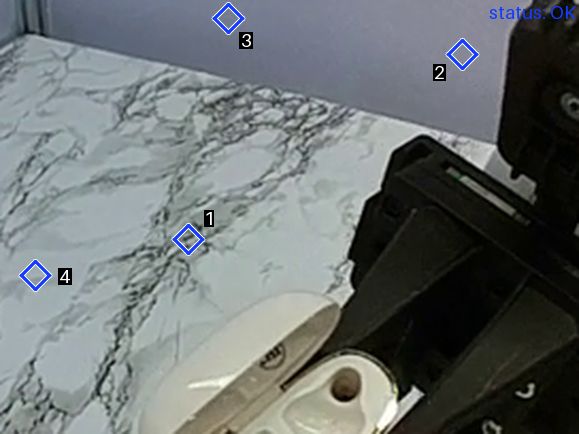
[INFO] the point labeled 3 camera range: 78.5 cm
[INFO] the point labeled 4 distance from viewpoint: 50.7 cm
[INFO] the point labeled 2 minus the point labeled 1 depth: 15.7 cm
